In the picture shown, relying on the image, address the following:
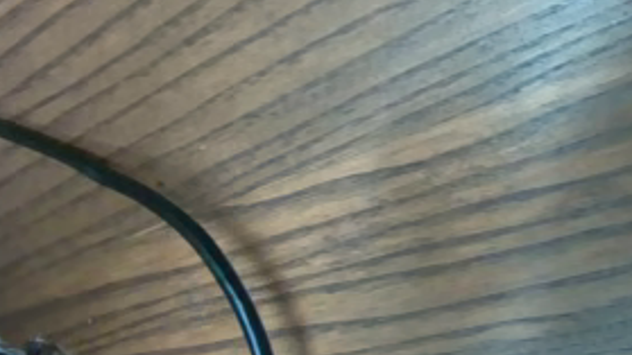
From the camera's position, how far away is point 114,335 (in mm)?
231

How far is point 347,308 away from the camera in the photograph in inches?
7.65

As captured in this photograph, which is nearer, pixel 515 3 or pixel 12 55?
pixel 515 3

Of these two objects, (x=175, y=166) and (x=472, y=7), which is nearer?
(x=472, y=7)

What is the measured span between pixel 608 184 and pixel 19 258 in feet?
0.578

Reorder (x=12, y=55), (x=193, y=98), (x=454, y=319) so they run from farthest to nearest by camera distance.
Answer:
1. (x=12, y=55)
2. (x=193, y=98)
3. (x=454, y=319)

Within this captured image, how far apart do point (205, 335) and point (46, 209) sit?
0.062 m

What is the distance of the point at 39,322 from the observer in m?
0.243

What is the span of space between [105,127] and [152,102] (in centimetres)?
1.8

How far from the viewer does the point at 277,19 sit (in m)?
0.189

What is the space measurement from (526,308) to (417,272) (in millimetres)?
28

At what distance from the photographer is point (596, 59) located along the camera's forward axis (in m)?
0.154

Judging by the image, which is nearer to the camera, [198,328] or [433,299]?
[433,299]

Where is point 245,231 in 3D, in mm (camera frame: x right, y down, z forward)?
(-18, 14, 204)

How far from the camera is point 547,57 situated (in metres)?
0.159

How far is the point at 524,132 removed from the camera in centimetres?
16.5

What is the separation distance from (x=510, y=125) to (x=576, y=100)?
16 millimetres

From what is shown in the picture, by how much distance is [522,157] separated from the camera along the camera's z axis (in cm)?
16.6

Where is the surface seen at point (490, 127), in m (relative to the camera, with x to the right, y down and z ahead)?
(0.041, -0.012, 0.168)

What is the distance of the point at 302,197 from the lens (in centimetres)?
19.5

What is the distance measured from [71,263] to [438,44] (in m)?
0.130

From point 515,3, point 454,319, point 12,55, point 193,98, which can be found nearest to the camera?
point 515,3

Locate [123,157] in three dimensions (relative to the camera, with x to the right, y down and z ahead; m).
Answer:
(-0.053, -0.006, 0.218)
